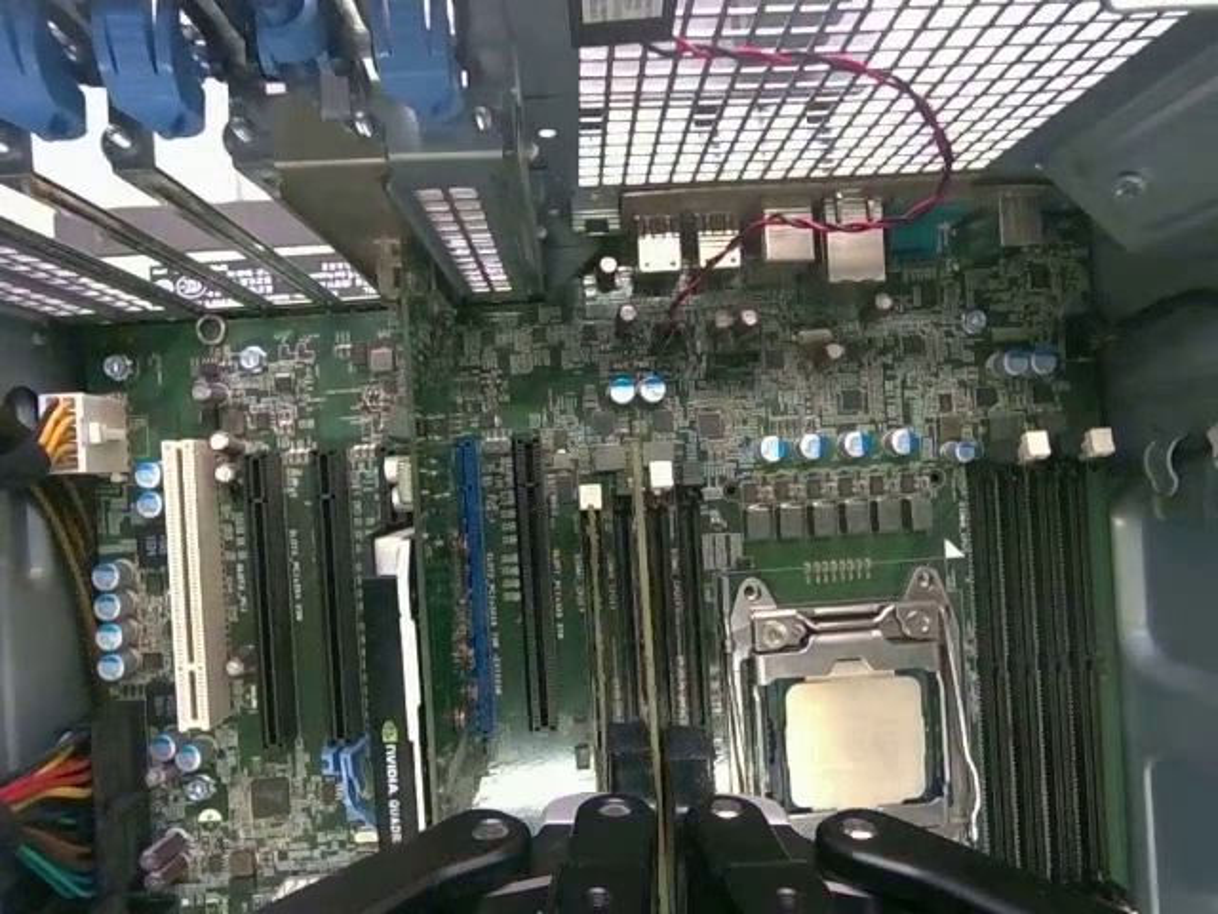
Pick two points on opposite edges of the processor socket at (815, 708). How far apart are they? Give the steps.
Physical size: about 7.5 cm
Edges: (728, 712), (964, 703)
Apparent size = sqrt((964 - 728)^2 + (712 - 703)^2) = 236 px
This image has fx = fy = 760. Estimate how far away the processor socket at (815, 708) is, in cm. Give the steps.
Depth = focal length * physical size / apparent size = 760 * 7.5 / 236 = 24.2 cm
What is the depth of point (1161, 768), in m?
0.230
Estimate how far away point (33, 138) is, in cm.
12.4
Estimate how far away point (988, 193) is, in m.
0.216
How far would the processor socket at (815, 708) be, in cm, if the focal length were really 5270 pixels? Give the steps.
Depth = focal length * physical size / apparent size = 5270 * 7.5 / 236 = 167.5 cm
